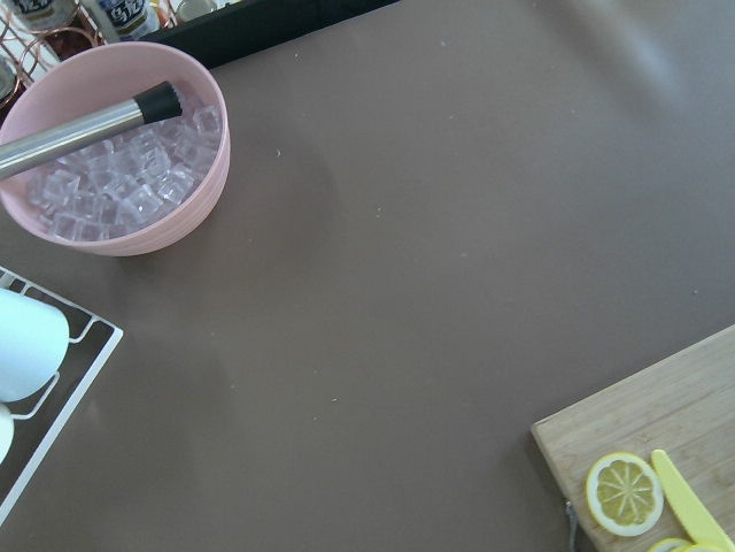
The z-distance from the camera to point x=157, y=316 is 49.5 cm.
Point x=634, y=183 and point x=339, y=266 sit about 29.8 cm from each other.
Relative to the camera, point x=634, y=183 sits at a depth of 52.0 cm.
